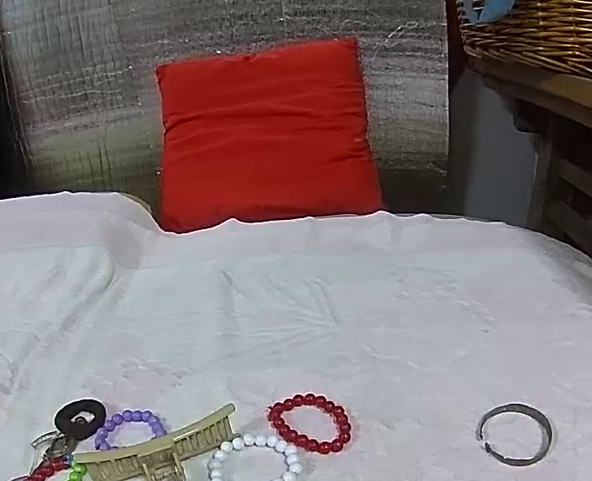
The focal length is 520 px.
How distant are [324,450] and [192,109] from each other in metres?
0.777

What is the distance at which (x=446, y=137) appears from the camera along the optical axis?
1.075 m

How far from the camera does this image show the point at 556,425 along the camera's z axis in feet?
1.267

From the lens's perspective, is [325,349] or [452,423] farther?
[325,349]

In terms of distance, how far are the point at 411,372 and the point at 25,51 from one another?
3.465 ft

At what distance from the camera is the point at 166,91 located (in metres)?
1.011

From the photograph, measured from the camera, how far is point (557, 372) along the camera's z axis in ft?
1.485

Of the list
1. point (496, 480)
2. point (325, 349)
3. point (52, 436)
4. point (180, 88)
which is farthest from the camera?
point (180, 88)

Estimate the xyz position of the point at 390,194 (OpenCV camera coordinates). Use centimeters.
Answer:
(20.9, -10.7, 113.4)

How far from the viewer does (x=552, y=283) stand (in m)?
0.613

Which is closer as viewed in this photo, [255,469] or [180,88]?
[255,469]

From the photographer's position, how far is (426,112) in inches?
41.59

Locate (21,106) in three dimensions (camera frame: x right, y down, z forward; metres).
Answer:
(-0.617, -0.349, 1.068)

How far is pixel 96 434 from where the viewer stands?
38.8cm

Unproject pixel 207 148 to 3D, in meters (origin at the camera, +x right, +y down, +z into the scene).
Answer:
(-0.155, -0.173, 0.932)

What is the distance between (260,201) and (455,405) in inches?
21.76

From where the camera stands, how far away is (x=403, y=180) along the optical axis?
44.09 inches

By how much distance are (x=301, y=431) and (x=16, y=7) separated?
1.083 metres

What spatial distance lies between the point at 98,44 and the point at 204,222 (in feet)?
1.638

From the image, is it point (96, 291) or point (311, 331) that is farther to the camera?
point (96, 291)

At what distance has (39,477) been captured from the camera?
0.348 meters

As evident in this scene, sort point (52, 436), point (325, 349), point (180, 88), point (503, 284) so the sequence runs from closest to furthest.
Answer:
point (52, 436) < point (325, 349) < point (503, 284) < point (180, 88)

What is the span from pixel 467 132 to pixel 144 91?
0.701 m
